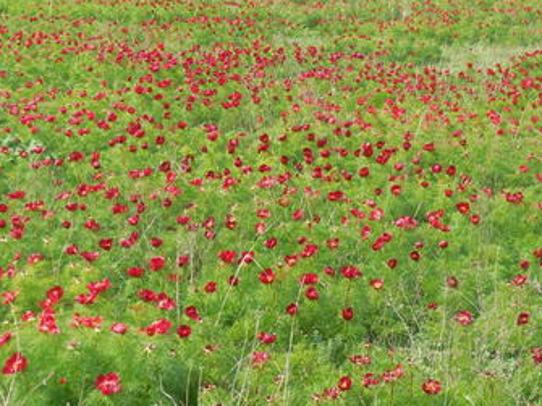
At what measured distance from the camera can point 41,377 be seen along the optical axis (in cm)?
375

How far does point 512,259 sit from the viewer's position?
6.00m

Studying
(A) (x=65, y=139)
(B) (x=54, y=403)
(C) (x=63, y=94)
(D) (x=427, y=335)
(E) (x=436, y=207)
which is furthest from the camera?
(C) (x=63, y=94)

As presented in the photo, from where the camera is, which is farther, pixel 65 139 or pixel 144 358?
pixel 65 139

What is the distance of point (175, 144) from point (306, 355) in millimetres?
4347

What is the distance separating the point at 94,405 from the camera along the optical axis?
3691mm

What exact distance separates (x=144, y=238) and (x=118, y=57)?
263 inches

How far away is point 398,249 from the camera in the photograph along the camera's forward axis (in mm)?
5716

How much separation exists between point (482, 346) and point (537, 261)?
1.72 meters

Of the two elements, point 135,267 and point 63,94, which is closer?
point 135,267

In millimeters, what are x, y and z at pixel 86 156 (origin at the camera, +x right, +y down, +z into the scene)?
(-2300, -586, 7870)

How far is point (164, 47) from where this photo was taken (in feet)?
42.5

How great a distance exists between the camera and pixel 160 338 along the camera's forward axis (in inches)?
159

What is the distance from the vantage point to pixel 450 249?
5.89 meters

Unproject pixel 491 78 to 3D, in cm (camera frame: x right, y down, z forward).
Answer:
(444, -251, 1232)

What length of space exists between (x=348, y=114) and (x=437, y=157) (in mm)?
1936

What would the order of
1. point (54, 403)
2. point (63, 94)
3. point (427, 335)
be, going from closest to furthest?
point (54, 403) → point (427, 335) → point (63, 94)

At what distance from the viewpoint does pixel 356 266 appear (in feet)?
17.8

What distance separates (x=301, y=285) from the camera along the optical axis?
4715 mm

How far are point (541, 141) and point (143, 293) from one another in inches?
245

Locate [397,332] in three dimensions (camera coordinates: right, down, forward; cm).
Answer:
(101, 104, 493)

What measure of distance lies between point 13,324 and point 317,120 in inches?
214
